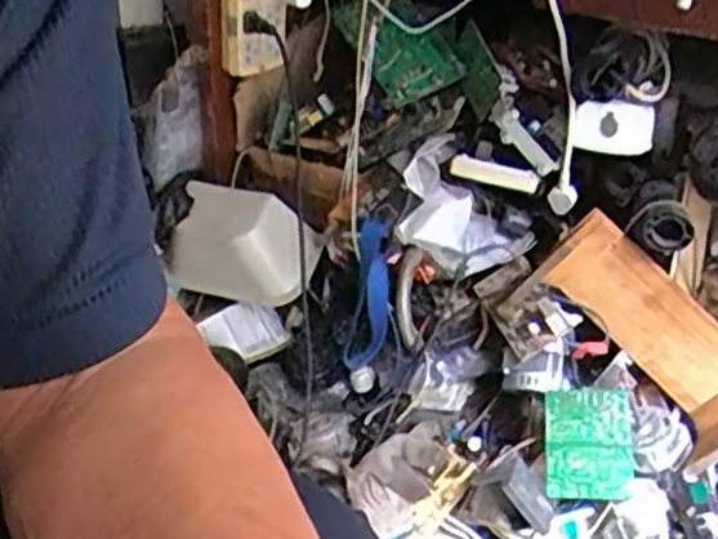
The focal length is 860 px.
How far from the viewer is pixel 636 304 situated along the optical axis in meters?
1.042

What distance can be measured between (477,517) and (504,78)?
523 mm

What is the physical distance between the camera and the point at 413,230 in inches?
41.05

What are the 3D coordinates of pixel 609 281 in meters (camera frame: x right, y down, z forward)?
(0.309, 0.015, 1.060)

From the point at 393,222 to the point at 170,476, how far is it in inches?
29.89

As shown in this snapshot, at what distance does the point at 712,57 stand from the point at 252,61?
56.2 cm

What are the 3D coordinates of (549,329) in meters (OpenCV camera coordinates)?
(0.224, 0.070, 1.009)

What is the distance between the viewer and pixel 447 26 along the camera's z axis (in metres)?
1.110

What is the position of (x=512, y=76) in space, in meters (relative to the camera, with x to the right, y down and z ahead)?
(0.185, -0.232, 1.035)

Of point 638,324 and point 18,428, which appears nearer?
point 18,428

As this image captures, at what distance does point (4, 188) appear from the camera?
0.282m

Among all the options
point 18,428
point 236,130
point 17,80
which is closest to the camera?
point 17,80

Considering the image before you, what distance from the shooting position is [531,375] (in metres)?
1.028

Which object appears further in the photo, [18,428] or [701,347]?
[701,347]

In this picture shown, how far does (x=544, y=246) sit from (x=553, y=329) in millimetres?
166

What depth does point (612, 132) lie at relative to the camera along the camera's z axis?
38.63 inches

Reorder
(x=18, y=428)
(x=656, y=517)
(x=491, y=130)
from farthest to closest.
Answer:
(x=491, y=130) > (x=656, y=517) > (x=18, y=428)

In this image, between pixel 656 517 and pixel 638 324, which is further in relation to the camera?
pixel 638 324

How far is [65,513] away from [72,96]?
13.9 centimetres

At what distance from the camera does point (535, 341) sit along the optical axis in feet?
3.309

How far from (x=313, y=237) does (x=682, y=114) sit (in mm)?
481

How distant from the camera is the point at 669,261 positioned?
3.392 feet

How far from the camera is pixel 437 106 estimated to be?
3.582ft
